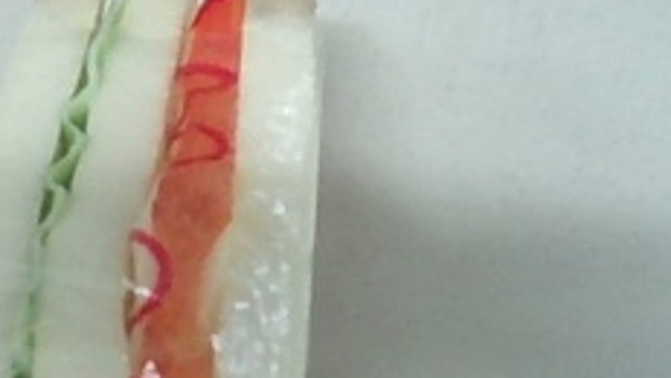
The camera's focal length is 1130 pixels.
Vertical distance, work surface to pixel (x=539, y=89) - 0.0cm
